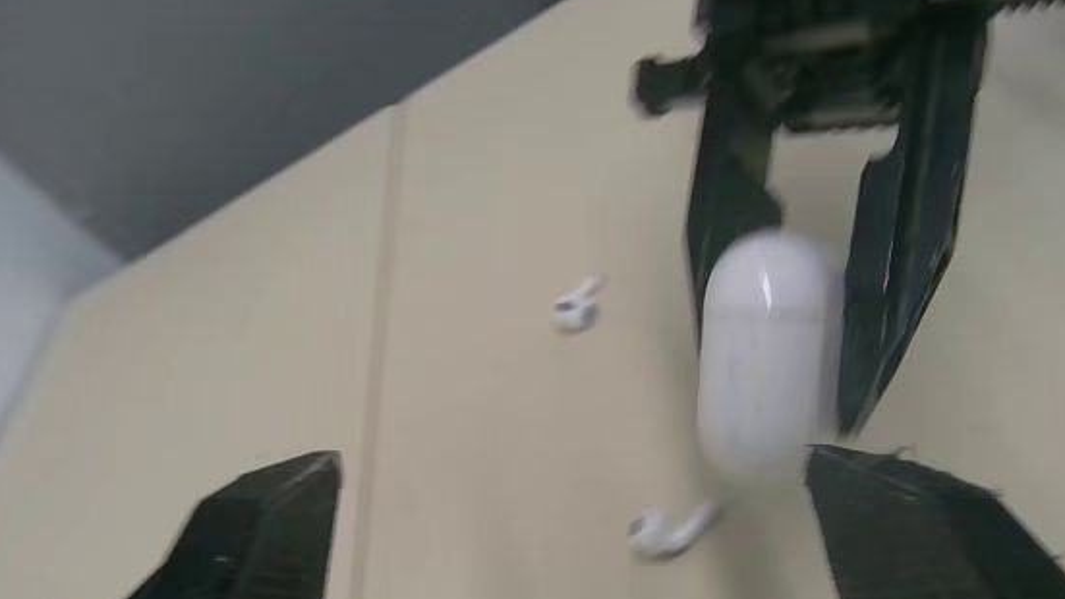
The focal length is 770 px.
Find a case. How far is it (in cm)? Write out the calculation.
Location: (770, 354)
Opposite edges: (699, 350), (838, 360)
Size in the image = √((838 − 699)² + (360 − 350)²) = 139 px
Actual size ≈ 2.4 cm
Distance from the camera = focal length × actual size ÷ size in the image = 770 × 2.4 ÷ 139 = 13.3 cm
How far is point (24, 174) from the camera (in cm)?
75.2
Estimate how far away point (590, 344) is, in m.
0.316
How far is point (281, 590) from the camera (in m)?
0.074
